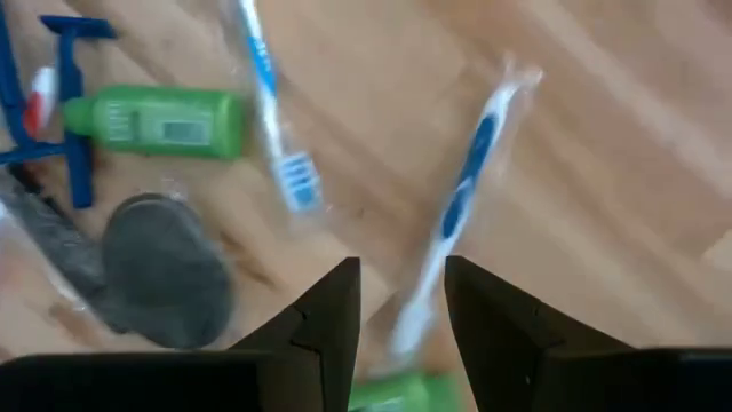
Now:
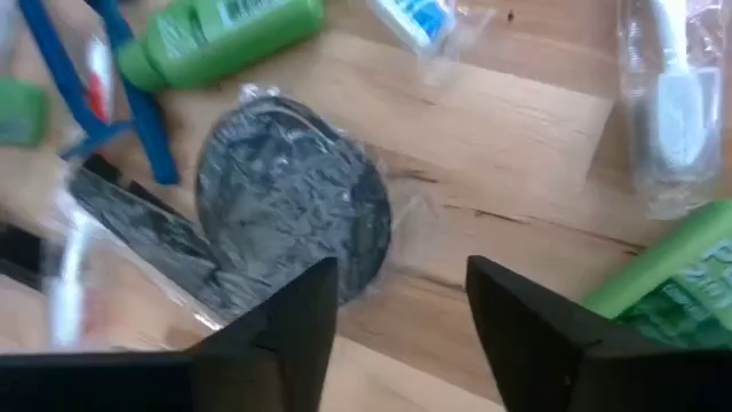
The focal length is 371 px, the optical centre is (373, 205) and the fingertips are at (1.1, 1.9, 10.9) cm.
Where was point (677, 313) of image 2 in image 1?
out of view
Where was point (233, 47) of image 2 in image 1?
[161, 148]
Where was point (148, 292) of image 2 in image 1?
[39, 279]
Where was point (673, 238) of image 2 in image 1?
[380, 386]
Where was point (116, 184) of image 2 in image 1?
[35, 195]
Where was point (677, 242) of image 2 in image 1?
[382, 387]
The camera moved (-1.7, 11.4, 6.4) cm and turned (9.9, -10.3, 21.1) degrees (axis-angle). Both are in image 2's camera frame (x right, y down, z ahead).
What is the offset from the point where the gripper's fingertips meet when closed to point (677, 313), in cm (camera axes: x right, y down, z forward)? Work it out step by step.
Same point in image 1: out of view, so can't triangulate
Depth ≈ 12.5 cm
Right of the camera ≈ 10.4 cm
Down from the camera ≈ 3.7 cm
From the fingertips = (right, down, depth) − fingertips = (10.4, 3.7, 12.5) − (1.1, 1.9, 10.9) = (9.3, 1.8, 1.6) cm
If I closed now, would that point be between the fingertips? no
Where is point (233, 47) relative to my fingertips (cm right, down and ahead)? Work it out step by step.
Same point in image 1: (161, 148)
Lens distortion: small
With the camera's turn undone = (161, 148) rotated by (-9.9, 10.3, -21.1) degrees = (246, 276)
Parallax in y = 276 − 47 = 229 px
Pixels from centre = 276 − 205 = 71 px
Depth = (focal length × move down − pixels from centre × move ahead) / parallax = (371 × 11.4 − 71 × 6.4) / 229 = (4229.4 − 454.4) / 229 = 3775 / 229 = 16.5 cm
Right of the camera = (x − centre x) × depth / focal length = (233 − 373) × 16.5 / 371 = -6.2 cm
Down from the camera = (y − centre y) × depth / focal length = (47 − 205) × 16.5 / 371 = -7.0 cm
From the fingertips = (right, down, depth) − fingertips = (-6.2, -7.0, 16.5) − (1.1, 1.9, 10.9) = (-7.3, -8.9, 5.6) cm
If I closed now, would that point be between the fingertips? no
